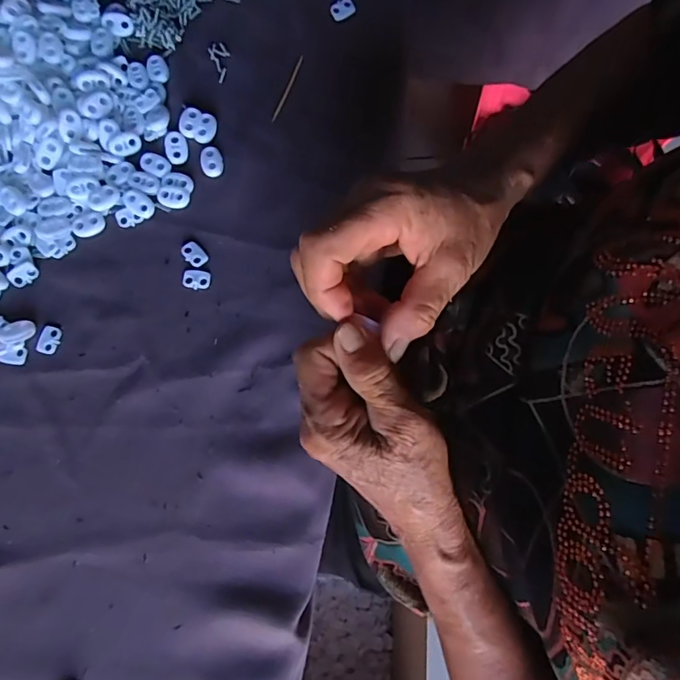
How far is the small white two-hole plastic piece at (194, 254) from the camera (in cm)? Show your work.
Edge pixels: (185, 243), (202, 265)
True size ≈ 2.0 cm
Apparent size = √((202 - 185)² + (265 - 243)²) = 28 px
Focal length ≈ 500 px
Depth = focal length · true size / apparent size = 500 · 2.0 / 28 = 35.7 cm
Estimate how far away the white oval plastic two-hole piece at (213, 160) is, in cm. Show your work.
Edge pixels: (211, 145), (211, 178)
True size ≈ 2.3 cm
Apparent size = 178 - 145 = 33 px
Depth = focal length · true size / apparent size = 500 · 2.3 / 33 = 34.8 cm
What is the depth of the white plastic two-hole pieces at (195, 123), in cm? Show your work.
Edge pixels: (179, 118), (216, 133)
True size ≈ 2.8 cm
Apparent size = √((216 - 179)² + (133 - 118)²) = 40 px
Depth = focal length · true size / apparent size = 500 · 2.8 / 40 = 35.0 cm
